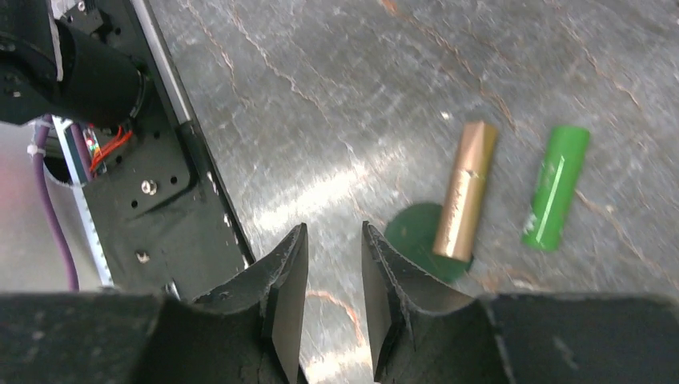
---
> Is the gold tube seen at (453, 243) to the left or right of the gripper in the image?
right
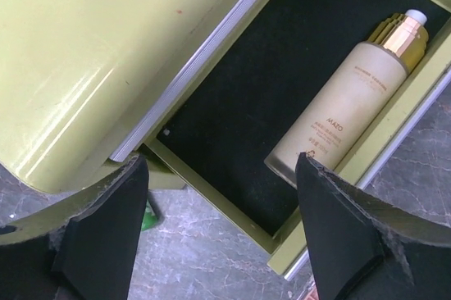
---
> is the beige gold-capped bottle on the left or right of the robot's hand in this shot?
right
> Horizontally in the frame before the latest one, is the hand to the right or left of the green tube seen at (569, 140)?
left
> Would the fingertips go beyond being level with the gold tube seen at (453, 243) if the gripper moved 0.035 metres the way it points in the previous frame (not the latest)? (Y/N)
Y
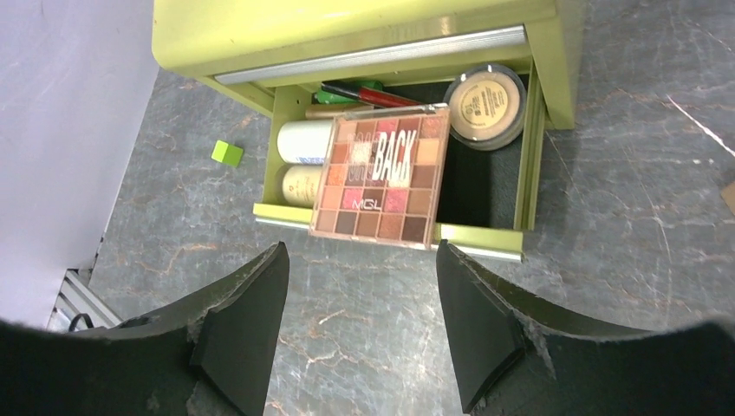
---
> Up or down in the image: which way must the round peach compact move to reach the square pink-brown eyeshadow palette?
down
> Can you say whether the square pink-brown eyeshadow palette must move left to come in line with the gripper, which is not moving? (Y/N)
Y
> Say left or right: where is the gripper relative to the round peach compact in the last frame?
left
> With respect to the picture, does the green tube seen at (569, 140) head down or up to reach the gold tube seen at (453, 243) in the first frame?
down
